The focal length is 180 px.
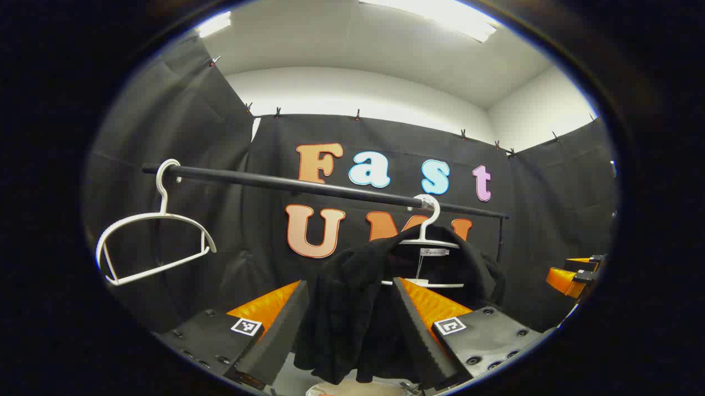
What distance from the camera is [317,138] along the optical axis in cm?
106.3

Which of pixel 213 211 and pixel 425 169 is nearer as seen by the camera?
pixel 213 211

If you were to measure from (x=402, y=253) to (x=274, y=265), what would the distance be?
875 mm

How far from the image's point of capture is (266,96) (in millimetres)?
1197

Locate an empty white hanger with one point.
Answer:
(153, 238)

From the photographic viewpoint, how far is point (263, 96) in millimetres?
1195

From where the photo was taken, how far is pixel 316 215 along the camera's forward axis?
0.927 metres

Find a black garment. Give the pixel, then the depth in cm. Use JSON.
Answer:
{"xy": [351, 299], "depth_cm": 28.4}

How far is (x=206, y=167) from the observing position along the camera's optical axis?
0.664 metres

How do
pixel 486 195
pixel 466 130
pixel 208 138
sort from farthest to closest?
pixel 466 130 → pixel 486 195 → pixel 208 138

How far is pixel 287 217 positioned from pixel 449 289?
0.857 meters

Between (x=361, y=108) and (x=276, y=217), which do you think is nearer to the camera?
(x=276, y=217)

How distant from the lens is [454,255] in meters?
0.280

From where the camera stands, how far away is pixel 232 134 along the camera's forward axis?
856 millimetres

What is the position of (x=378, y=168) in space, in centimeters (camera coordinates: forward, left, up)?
(99.3, -15.1, 19.3)

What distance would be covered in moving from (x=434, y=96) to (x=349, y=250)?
1720 mm

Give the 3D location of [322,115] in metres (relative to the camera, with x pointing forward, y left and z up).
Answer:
(1.124, 0.208, 0.664)

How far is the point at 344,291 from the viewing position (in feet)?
0.978

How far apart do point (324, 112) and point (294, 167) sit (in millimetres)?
562

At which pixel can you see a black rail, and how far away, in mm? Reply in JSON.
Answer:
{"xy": [328, 189], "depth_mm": 246}
